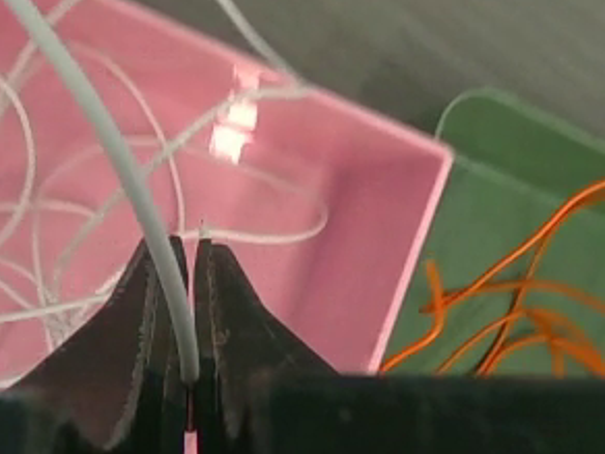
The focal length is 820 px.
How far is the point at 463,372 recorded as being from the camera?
0.984ft

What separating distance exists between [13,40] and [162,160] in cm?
6.2

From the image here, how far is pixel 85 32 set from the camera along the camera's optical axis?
0.719 feet

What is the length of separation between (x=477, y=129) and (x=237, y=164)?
7.9 cm

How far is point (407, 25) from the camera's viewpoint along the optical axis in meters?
0.301

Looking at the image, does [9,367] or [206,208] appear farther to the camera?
[206,208]

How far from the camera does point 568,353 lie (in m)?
0.313

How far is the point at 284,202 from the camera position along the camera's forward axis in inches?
10.95

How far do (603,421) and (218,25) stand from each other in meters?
0.259

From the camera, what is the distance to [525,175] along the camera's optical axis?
0.984 feet

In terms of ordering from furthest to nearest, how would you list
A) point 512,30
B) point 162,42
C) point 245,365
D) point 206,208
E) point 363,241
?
point 512,30 > point 206,208 > point 363,241 > point 162,42 > point 245,365

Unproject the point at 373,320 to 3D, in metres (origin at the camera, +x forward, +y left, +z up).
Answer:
(0.220, -0.018, -0.024)

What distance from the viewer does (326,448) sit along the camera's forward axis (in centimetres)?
3.4

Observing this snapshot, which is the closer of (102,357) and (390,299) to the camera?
(102,357)

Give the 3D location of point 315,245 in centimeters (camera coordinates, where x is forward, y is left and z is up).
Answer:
(27.7, -0.4, -0.6)

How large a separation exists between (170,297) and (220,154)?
0.544ft

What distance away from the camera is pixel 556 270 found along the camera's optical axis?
1.026 ft

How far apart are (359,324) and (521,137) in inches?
3.37

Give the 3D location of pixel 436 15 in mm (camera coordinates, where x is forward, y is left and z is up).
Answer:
(305, -49, 79)

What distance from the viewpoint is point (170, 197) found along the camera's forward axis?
0.875ft

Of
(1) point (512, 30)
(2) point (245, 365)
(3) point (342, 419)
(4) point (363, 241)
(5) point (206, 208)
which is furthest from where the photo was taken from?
(1) point (512, 30)

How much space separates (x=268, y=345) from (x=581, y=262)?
0.245m

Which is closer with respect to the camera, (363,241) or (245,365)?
(245,365)
